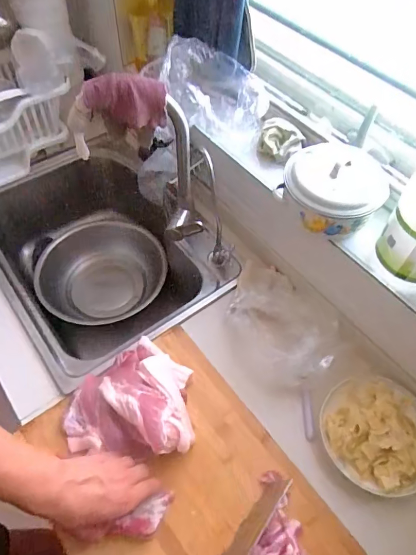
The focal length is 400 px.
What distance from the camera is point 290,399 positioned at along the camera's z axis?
0.71 meters

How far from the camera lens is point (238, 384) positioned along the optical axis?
2.464ft

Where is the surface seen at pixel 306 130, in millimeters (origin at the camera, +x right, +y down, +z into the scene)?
(195, -292, 798)

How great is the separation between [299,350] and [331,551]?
0.29m

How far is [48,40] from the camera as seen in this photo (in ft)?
2.96

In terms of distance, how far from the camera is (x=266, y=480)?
0.60 m

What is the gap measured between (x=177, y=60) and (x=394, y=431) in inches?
29.95

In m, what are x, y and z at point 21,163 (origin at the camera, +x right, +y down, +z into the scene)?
(-0.465, -0.283, 1.003)

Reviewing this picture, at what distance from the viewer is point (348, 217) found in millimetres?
607

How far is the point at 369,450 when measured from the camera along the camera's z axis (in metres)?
0.62

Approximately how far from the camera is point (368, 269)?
2.120 ft

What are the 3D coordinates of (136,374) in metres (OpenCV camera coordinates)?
(-0.112, 0.151, 0.626)

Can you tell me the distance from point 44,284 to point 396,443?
0.96m

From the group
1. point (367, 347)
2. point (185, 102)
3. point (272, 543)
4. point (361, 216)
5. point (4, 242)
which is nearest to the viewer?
point (272, 543)

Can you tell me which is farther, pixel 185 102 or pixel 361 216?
pixel 185 102

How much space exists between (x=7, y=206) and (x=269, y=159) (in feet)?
2.29

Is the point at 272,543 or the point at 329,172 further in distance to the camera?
the point at 329,172

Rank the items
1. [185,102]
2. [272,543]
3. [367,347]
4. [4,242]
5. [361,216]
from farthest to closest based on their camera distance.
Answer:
[4,242] > [185,102] > [367,347] > [361,216] > [272,543]

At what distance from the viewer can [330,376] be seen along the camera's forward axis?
709 mm

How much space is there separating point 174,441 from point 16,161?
79.9cm

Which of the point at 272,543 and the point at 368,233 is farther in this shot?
the point at 368,233

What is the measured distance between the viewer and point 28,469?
419 millimetres

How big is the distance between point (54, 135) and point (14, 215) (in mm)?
239
